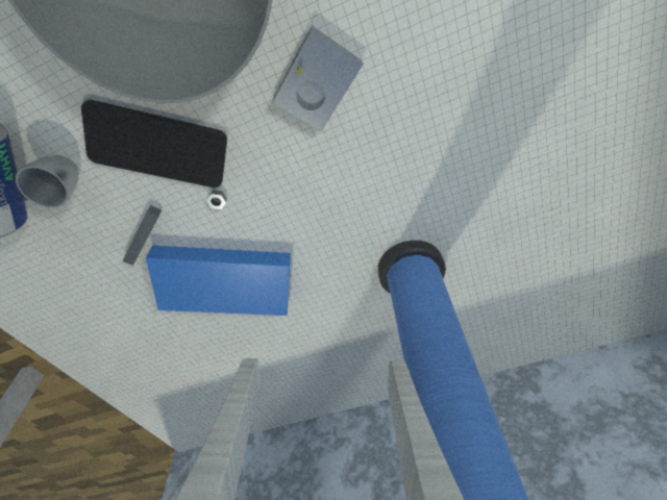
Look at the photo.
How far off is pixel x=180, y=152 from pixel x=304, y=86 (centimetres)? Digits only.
15.1
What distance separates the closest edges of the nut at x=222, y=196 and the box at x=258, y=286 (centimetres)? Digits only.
6.8
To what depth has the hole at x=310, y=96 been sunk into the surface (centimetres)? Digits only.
0.7
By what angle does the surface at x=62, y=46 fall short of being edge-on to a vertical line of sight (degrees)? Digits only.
15
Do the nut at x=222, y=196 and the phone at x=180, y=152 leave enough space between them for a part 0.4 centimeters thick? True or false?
true
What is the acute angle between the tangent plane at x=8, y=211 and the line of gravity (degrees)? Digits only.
19
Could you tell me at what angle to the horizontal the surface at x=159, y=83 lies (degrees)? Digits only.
66
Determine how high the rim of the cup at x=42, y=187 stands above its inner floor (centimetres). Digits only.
3.9
